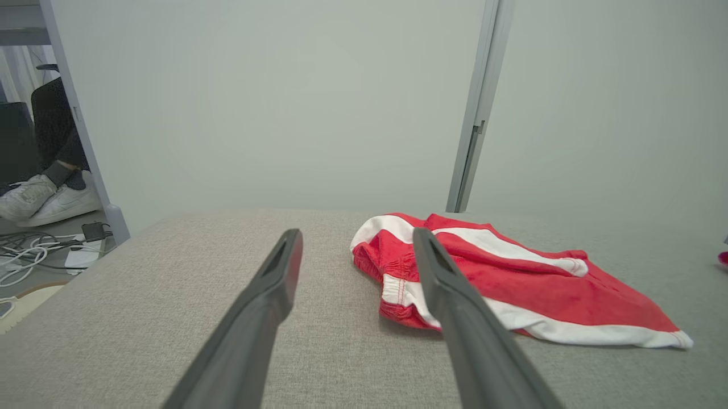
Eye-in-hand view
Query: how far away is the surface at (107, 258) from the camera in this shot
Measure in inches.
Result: 14.4 inches
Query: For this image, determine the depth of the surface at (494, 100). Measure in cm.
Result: 71.8 centimetres
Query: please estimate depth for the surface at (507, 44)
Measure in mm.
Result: 660 millimetres
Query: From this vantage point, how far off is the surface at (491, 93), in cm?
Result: 70.9 centimetres
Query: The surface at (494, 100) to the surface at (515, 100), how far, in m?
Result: 0.055 metres
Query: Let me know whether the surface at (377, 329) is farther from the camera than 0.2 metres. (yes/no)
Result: yes
